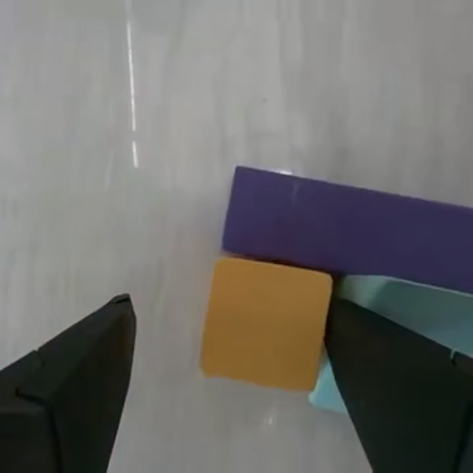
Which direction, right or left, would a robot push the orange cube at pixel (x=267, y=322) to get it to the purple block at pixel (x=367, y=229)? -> right
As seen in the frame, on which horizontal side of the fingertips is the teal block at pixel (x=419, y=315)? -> right
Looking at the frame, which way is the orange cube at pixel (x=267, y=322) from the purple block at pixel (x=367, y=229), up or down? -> down
